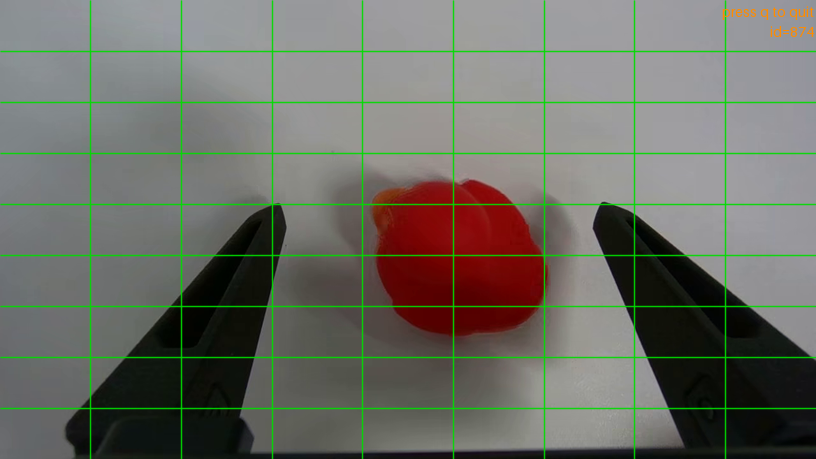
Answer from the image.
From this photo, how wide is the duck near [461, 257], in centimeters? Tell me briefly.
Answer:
From the image, the width of the duck near [461, 257] is estimated at 5 centimetres.
